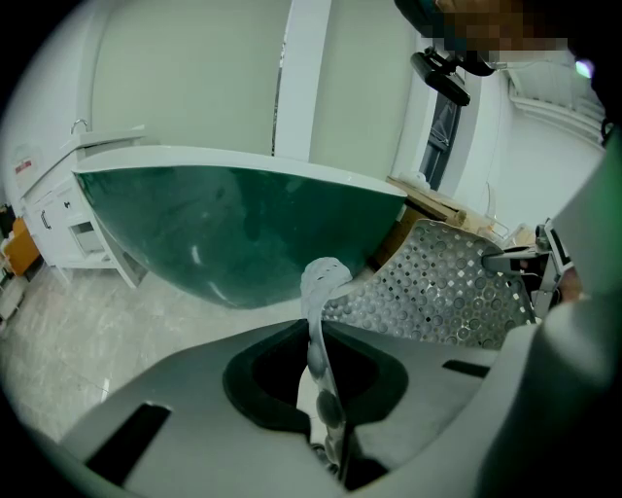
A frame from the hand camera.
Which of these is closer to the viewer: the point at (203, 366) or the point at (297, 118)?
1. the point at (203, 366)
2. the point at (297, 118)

1.

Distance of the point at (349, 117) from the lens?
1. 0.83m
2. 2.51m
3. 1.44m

1.

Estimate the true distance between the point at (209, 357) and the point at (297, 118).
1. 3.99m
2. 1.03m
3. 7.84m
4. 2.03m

2.

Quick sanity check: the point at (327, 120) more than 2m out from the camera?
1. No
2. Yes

1.

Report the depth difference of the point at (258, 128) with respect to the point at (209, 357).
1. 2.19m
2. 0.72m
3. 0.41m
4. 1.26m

2.

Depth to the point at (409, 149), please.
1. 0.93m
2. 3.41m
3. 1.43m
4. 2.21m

1.

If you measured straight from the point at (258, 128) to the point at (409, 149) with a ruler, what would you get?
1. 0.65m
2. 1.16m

2.

